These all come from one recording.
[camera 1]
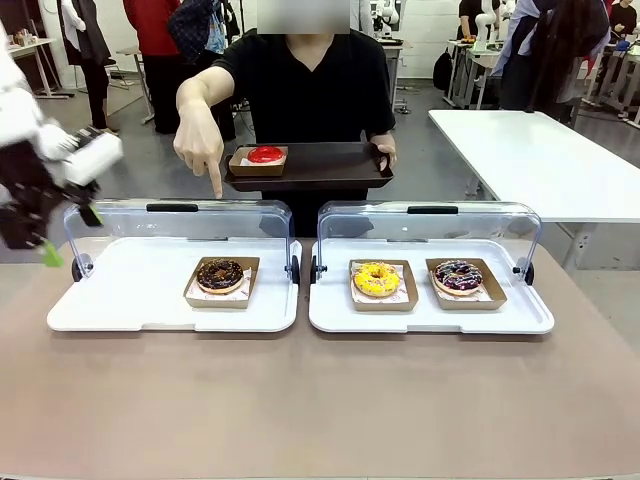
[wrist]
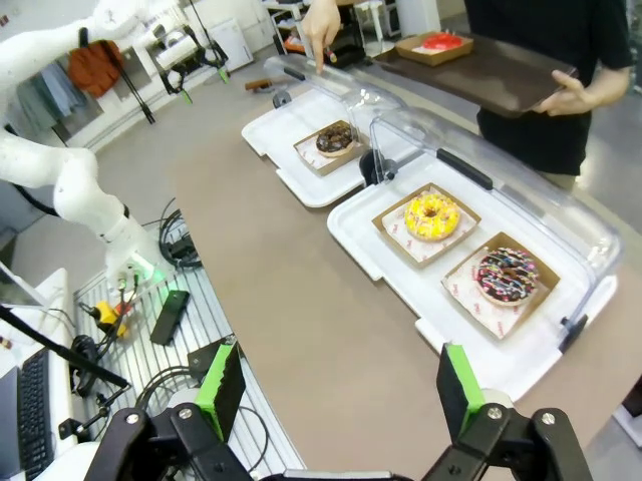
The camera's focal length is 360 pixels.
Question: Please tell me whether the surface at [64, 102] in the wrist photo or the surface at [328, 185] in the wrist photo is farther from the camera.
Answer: The surface at [64, 102] in the wrist photo

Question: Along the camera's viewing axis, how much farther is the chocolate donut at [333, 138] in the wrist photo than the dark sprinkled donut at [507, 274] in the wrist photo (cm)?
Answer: 33.5 cm

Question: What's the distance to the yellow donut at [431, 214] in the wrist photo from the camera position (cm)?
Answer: 60.5 cm

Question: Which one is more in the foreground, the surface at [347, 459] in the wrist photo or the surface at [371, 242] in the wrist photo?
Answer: The surface at [347, 459] in the wrist photo

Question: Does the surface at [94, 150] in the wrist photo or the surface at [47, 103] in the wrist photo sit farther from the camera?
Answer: The surface at [94, 150] in the wrist photo

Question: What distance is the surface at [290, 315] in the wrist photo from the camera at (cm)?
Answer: 59.6 cm

